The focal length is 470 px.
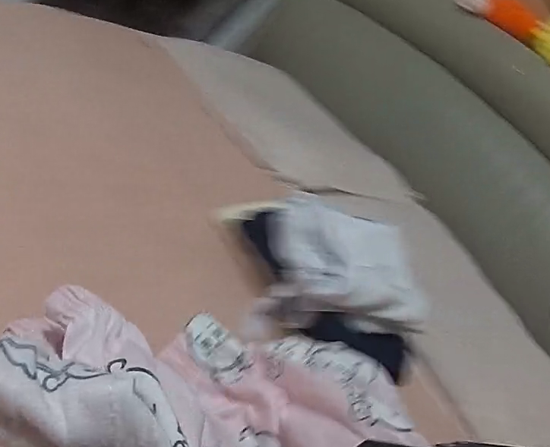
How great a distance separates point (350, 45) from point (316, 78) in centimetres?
14.4

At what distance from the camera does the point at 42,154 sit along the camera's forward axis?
0.475m

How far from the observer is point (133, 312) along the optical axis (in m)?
0.373

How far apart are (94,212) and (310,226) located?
22.5cm

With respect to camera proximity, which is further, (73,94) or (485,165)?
(485,165)

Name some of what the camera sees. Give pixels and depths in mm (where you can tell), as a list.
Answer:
- pale pink garment (253,428)
- grey padded rail (481,124): 1067 mm

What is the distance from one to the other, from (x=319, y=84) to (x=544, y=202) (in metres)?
0.683

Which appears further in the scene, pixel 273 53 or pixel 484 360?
pixel 273 53

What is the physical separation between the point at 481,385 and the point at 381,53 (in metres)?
0.905

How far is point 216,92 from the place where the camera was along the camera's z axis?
1030mm

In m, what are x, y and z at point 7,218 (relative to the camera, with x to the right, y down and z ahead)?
(-0.232, -0.013, 0.367)

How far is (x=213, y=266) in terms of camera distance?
1.637 feet

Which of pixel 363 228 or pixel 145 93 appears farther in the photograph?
pixel 145 93

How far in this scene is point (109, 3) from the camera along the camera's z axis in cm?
173.8

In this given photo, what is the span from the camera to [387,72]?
47.58 inches

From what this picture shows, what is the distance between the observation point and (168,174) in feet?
1.977

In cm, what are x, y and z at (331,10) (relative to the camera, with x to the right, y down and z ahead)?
(20.2, -67.0, 134.9)

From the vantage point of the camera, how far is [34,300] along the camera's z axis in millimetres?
317
